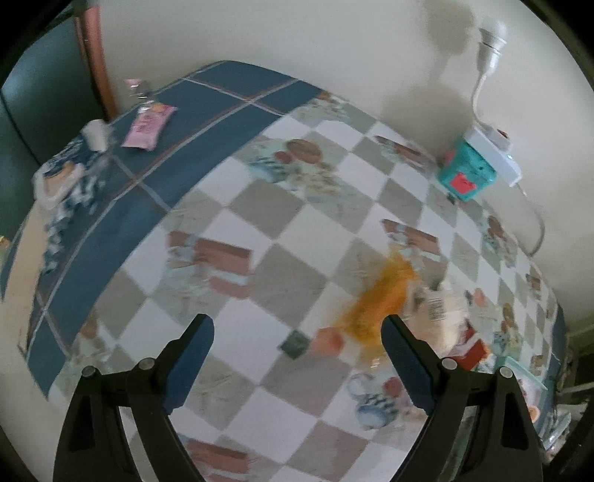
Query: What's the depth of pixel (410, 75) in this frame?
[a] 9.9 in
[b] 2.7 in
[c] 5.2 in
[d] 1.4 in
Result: a
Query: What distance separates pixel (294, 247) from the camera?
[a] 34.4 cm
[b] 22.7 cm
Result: b
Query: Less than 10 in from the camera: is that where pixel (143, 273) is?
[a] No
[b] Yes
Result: b
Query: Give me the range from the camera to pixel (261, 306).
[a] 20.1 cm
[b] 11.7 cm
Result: a
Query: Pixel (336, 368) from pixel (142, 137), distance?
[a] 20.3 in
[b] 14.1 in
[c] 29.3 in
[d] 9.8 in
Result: b
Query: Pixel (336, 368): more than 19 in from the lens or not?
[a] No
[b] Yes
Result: a
